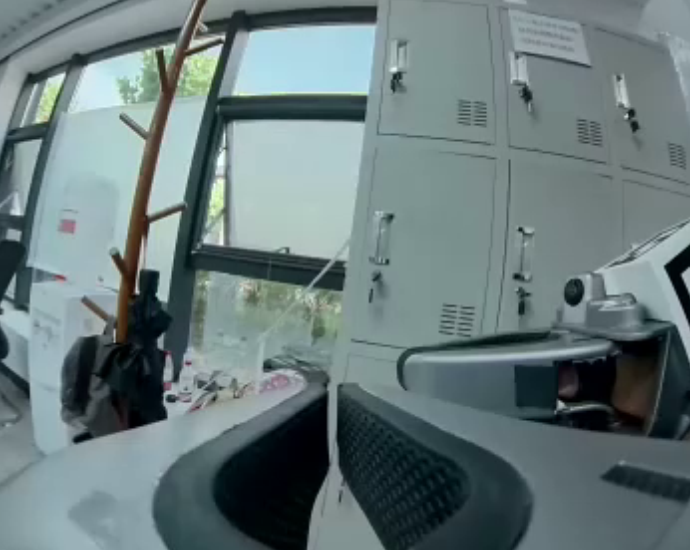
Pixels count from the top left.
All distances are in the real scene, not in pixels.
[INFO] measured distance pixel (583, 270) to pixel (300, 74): 160 cm
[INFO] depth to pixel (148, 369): 49 cm
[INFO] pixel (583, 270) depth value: 54 cm
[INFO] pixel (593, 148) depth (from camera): 54 cm
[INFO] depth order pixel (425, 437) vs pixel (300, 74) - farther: pixel (300, 74)
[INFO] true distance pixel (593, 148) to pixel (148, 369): 103 cm
